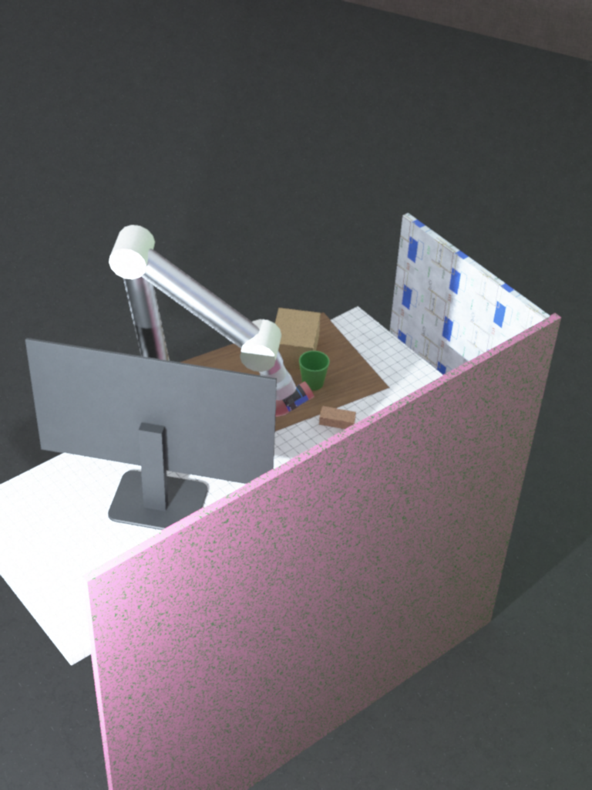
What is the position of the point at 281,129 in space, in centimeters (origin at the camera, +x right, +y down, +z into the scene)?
(-6.4, -119.2, 583.9)

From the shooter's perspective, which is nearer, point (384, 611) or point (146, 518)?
point (146, 518)

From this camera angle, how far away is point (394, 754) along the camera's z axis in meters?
3.590

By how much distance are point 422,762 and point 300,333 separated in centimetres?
122.7

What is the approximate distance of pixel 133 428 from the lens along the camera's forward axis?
301.9 cm

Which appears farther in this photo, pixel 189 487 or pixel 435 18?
pixel 435 18

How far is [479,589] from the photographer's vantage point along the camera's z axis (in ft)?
12.239

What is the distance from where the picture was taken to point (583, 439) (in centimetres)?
449.8

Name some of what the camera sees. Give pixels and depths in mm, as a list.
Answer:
- box (297, 335): 3530 mm

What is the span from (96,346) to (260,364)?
6.341ft

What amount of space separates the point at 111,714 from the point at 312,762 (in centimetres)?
92.7

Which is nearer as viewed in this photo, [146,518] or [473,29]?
[146,518]

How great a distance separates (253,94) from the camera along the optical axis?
238.09 inches

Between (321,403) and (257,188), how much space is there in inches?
88.33

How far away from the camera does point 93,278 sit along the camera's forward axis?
503.4cm

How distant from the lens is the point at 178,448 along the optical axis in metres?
3.036

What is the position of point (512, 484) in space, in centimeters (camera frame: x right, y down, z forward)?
(57.6, 23.7, 345.5)

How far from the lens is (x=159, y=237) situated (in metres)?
5.239
